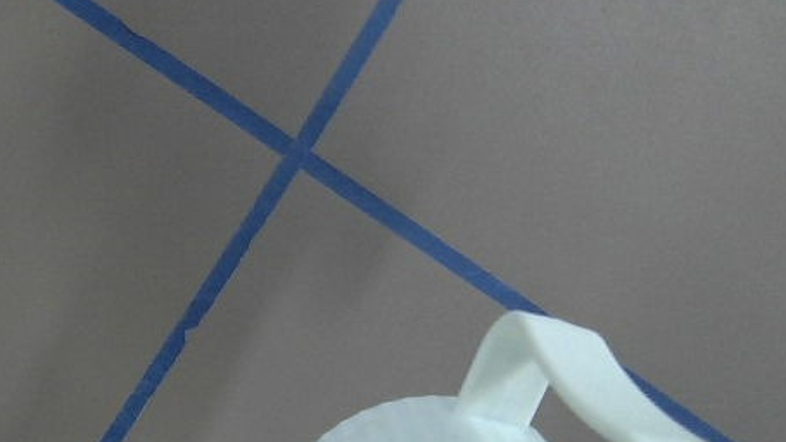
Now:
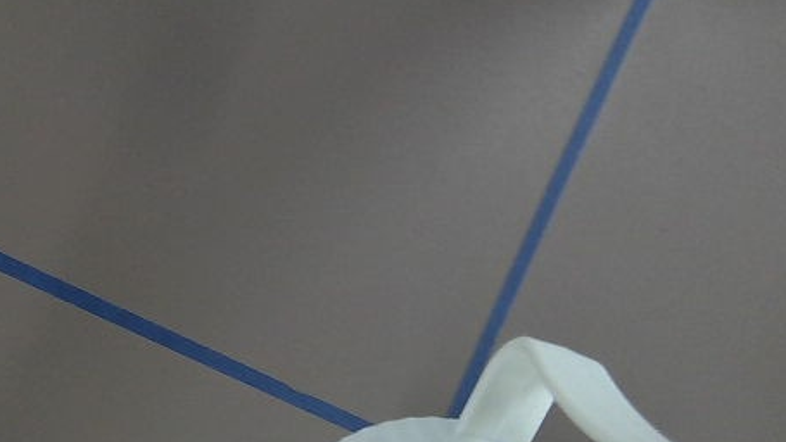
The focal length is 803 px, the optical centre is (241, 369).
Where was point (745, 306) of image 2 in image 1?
[727, 18]
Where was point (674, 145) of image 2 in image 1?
out of view
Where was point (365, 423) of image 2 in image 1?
[216, 89]
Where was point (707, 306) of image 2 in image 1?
[678, 9]
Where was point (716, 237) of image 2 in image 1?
out of view
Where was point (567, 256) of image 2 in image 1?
out of view
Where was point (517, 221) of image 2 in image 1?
out of view
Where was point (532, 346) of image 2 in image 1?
moved
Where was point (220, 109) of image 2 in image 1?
out of view
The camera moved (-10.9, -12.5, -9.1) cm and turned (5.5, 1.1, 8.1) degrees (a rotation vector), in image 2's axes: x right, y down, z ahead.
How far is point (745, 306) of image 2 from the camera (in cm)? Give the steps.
Match in image 1: (727, 18)
Lens distortion: small
Corrected for the turn = (727, 18) rotated by (-5.5, -1.1, -8.1) degrees = (642, 50)
Disparity in y = 50 - 306 = -256 px
Pixels from centre = 50 - 369 = -319 px
Depth = (focal length × move down - pixels from centre × move ahead) / disparity = (803 × (-12.5) - (-319) × (-9.1)) / (-256) = (-10037.5 - 2902.9) / (-256) = -12940.4 / (-256) = 50.5 cm
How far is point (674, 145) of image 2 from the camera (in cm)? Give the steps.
Match in image 1: out of view, so can't triangulate
Depth by eye ≈ 48.4 cm
